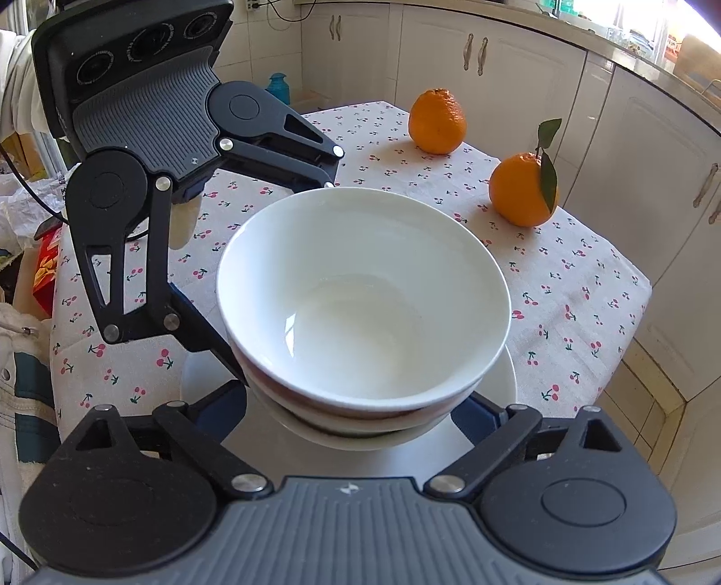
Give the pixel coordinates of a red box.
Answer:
[45, 270]

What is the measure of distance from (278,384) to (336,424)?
0.020 metres

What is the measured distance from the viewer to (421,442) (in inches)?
6.99

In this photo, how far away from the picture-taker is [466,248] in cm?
13.2

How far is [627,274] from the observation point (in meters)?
0.299

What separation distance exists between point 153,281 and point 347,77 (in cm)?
171.5

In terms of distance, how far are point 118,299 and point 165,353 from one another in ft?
0.389

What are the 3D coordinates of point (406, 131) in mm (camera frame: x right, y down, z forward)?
(90, -279, 469)

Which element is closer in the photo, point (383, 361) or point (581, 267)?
point (383, 361)

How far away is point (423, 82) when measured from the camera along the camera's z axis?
105.3 centimetres

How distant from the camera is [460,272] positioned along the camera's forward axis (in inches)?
5.24

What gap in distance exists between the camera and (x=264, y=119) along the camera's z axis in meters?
0.159

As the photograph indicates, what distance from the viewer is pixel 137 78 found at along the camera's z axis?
0.349 feet

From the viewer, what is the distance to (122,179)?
117mm

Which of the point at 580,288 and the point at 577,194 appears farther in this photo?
the point at 577,194

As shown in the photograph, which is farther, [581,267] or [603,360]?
[581,267]

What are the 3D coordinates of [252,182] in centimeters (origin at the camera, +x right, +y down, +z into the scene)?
(-11.3, -14.7, 36.2)
